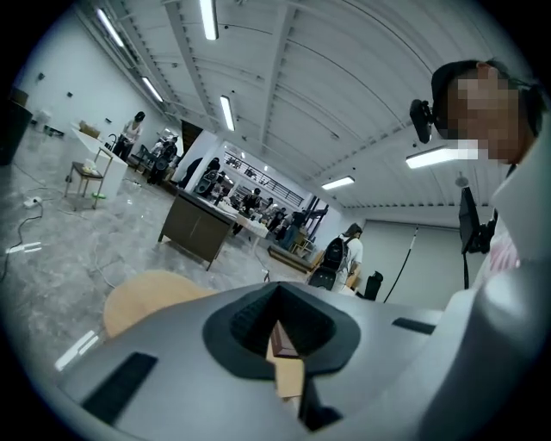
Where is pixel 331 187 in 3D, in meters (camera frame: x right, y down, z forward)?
(1.445, -0.841, 3.203)

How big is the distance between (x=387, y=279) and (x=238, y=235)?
3.978m

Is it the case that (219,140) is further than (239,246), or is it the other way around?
(219,140)

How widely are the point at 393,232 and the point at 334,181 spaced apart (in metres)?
1.975

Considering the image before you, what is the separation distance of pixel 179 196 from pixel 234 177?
3.339 metres

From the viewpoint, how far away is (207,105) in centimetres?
260.1

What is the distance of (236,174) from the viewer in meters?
4.343

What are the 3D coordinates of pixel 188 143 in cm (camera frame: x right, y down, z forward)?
(-351.6, -307.8, 423.5)

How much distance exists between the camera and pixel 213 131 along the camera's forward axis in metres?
3.621

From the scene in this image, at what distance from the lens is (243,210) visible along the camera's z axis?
10.431 feet

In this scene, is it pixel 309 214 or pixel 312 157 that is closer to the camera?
pixel 312 157

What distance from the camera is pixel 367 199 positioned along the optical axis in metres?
3.187

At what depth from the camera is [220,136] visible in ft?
12.189

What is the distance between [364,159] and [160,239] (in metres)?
3.446

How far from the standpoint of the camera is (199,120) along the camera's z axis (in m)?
3.439

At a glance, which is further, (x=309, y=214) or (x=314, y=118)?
(x=309, y=214)

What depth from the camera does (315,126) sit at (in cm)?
197.2

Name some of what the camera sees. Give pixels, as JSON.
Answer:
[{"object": "seat", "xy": [143, 297]}]
